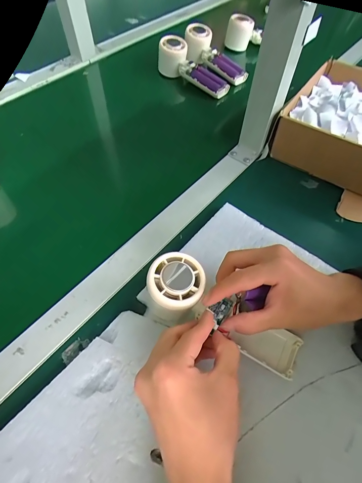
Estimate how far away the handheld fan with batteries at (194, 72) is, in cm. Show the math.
Edge pixels: (161, 37), (221, 98)
True span ≈ 17.0 cm
Span in the image = sqrt((221 - 161)^2 + (98 - 37)^2) = 86 px
Focal length ≈ 280 px
Depth = focal length * true span / span in the image = 280 * 17.0 / 86 = 55.3 cm
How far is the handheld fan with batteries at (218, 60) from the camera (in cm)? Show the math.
Edge pixels: (188, 24), (239, 85)
True span ≈ 16.8 cm
Span in the image = sqrt((239 - 188)^2 + (85 - 24)^2) = 80 px
Depth = focal length * true span / span in the image = 280 * 16.8 / 80 = 58.8 cm
